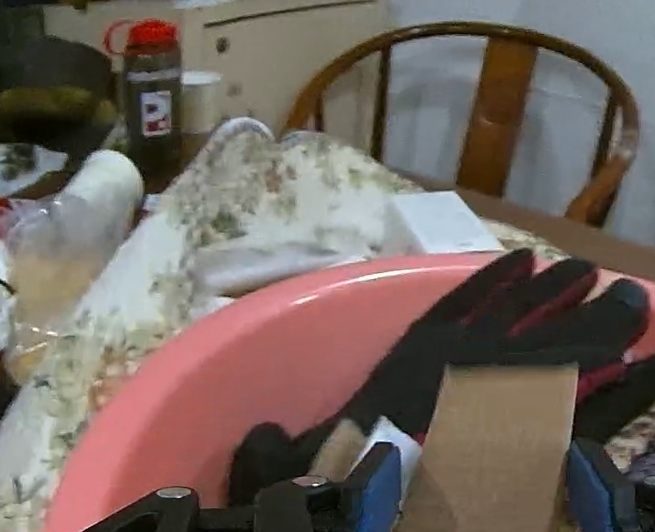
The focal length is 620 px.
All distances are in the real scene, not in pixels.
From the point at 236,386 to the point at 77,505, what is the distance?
98 mm

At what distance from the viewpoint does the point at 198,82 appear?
0.791 m

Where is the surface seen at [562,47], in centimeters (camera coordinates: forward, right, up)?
(119.2, 47.5, 47.3)

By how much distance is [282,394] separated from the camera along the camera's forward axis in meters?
0.285

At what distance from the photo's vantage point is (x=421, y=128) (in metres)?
1.529

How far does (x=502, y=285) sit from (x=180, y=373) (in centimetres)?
16.6

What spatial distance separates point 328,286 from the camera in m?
0.307

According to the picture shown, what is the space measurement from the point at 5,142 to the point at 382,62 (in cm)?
80.5

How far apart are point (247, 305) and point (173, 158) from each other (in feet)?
1.434

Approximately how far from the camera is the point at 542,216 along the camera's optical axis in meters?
0.647

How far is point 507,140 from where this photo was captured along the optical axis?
131.5 cm

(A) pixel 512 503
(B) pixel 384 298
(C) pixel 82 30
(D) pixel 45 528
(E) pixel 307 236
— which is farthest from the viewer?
(C) pixel 82 30

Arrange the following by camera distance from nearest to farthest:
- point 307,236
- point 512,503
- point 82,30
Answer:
point 512,503 → point 307,236 → point 82,30

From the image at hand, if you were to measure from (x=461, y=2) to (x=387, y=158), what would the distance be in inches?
17.43

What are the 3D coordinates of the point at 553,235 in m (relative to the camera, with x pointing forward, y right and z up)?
(0.607, 0.230, 0.033)

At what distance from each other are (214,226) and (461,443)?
1.176 feet

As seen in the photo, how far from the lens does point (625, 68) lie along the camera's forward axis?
1219mm

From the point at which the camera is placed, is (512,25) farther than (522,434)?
Yes

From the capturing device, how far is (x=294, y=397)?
0.948ft

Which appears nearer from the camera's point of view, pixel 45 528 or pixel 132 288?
pixel 45 528

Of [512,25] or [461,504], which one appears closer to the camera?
[461,504]

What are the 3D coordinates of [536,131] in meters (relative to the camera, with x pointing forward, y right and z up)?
(1.363, 0.472, 0.317)

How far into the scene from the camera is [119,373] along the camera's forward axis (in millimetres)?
296
